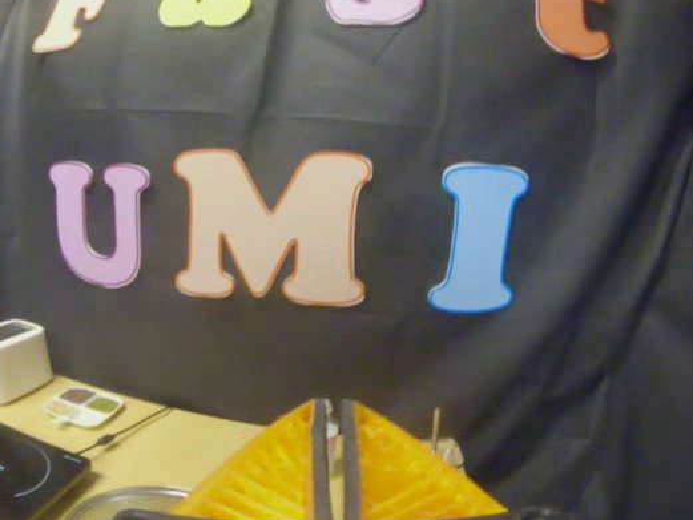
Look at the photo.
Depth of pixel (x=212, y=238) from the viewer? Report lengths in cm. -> about 80.9 centimeters
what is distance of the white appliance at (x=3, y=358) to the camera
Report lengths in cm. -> about 68.7 centimeters
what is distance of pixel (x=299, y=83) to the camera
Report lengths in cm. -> about 74.5 centimeters
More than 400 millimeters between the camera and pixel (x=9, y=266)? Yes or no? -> yes
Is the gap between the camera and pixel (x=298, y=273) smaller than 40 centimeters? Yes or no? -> no
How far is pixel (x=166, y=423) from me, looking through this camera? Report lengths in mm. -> about 824 millimeters
